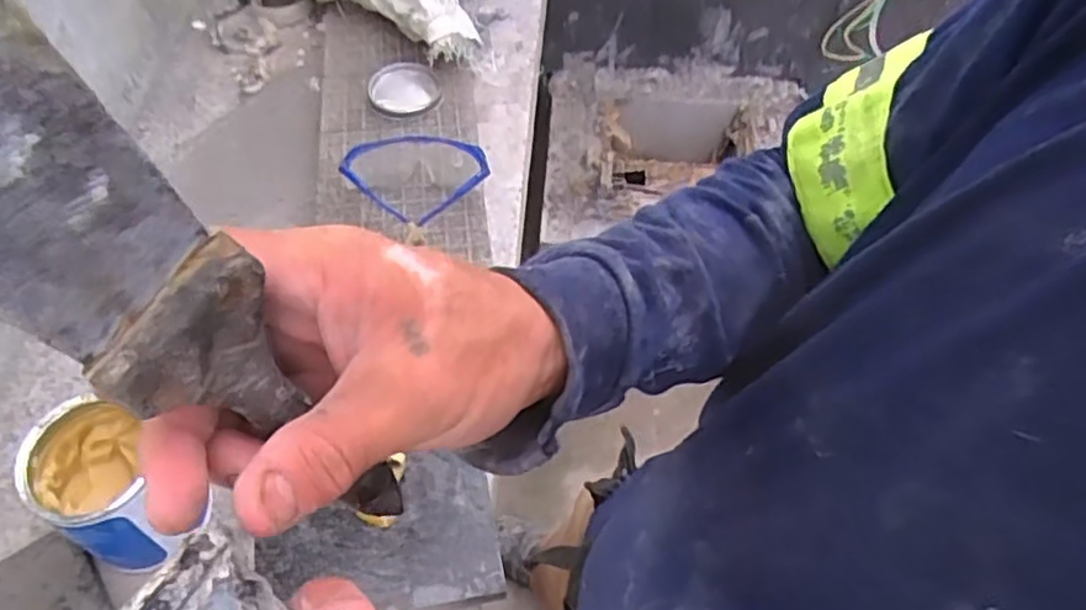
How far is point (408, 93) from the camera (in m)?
0.89
